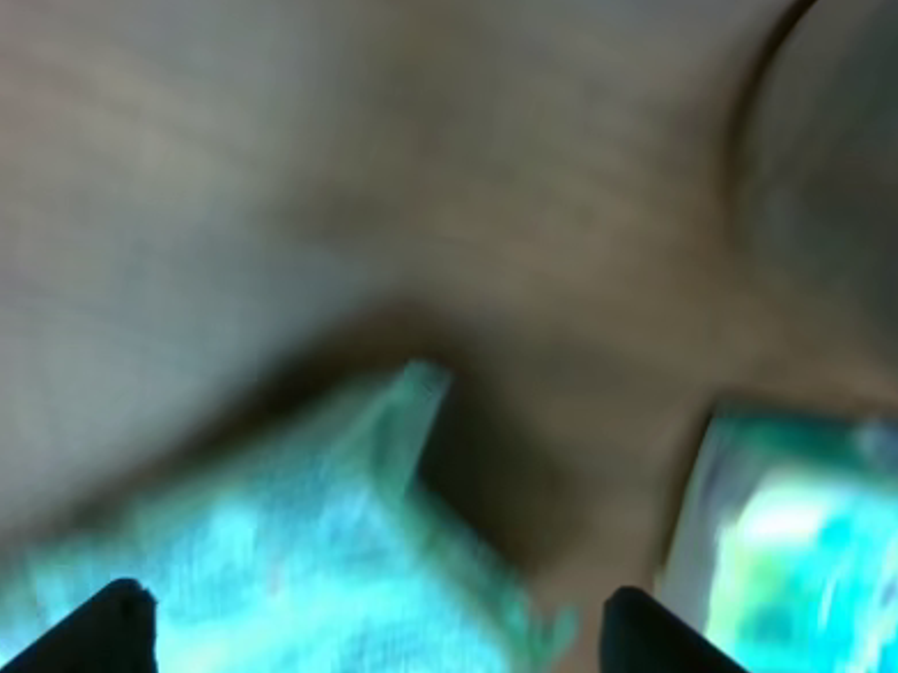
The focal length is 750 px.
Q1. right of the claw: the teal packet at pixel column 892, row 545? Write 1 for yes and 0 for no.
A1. 1

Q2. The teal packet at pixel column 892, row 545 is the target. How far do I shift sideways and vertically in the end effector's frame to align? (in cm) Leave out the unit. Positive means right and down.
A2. (10.2, 2.9)

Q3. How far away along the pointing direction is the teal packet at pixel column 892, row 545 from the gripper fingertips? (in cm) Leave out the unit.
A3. 5.1

